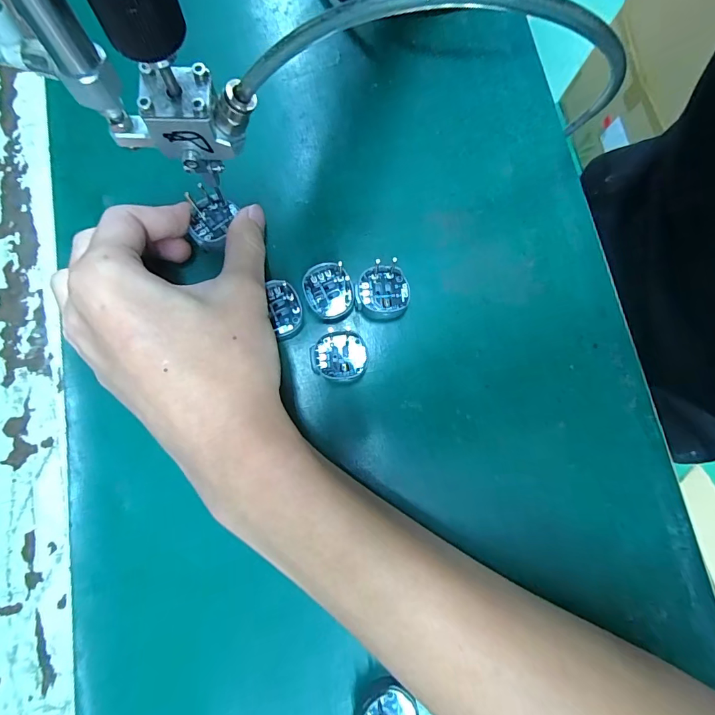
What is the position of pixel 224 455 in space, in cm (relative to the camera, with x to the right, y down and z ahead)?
(-4.9, 3.6, 14.6)

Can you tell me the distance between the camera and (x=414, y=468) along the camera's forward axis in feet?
0.65

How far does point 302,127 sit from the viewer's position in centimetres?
23.2

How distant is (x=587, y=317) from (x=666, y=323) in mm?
163

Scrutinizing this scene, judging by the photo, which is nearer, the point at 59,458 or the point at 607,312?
the point at 59,458

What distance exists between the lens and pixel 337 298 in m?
0.21

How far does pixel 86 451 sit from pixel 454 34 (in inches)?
12.20

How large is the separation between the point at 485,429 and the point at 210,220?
179 millimetres

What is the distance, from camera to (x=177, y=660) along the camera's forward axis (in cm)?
18.2

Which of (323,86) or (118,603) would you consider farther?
(323,86)

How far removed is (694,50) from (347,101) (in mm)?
630

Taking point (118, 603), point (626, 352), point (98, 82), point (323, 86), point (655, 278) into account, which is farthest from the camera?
point (655, 278)

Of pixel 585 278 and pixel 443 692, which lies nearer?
pixel 443 692

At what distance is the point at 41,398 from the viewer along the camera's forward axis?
200 millimetres

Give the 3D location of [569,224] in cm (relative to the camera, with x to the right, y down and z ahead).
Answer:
(11.7, -7.4, 22.2)

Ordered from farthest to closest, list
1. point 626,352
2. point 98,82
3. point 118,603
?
point 626,352 > point 118,603 > point 98,82

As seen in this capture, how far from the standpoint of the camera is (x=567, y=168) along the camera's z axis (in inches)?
9.06

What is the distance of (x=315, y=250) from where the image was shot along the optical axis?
22.0 centimetres

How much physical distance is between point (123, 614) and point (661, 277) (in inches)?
16.72

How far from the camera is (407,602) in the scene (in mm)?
137

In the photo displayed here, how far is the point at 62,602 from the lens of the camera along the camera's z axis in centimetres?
18.5

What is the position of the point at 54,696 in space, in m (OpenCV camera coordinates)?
(-0.136, 0.151, 0.178)

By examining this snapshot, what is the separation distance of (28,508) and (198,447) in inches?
4.52
